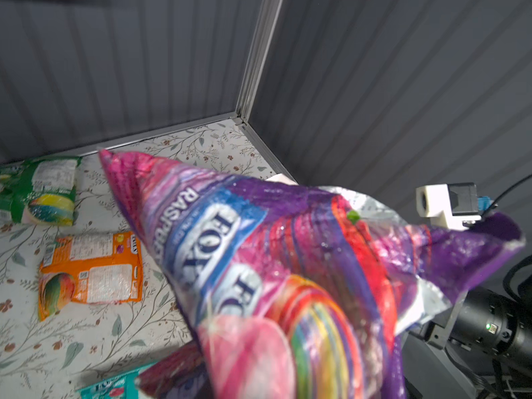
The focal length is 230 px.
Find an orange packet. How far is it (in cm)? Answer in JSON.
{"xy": [91, 272], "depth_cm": 38.6}
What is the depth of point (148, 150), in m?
0.58
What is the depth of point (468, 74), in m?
0.39
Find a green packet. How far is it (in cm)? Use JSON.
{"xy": [36, 191], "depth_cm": 40.6}
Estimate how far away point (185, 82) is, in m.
0.60
